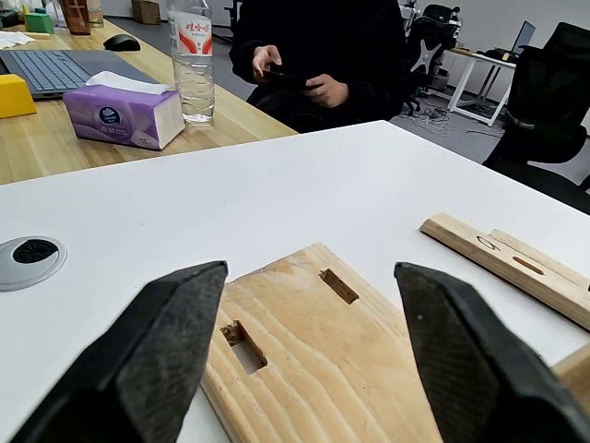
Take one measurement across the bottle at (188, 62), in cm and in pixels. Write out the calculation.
Actual size ≈ 6.2 cm
Endpoints: (172, 63), (212, 61)
Size in pixels = sqrt((212 - 172)^2 + (63 - 61)^2) = 40 px
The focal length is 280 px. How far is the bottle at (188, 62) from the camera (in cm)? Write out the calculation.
Distance = focal length * actual size / size in pixels = 280 * 6.2 / 40 = 43.4 cm
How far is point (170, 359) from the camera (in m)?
0.063
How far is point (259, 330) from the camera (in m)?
0.183
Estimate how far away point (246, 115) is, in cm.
58.1
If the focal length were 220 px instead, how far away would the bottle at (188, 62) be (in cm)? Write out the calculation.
Distance = focal length * actual size / size in pixels = 220 * 6.2 / 40 = 34.1 cm
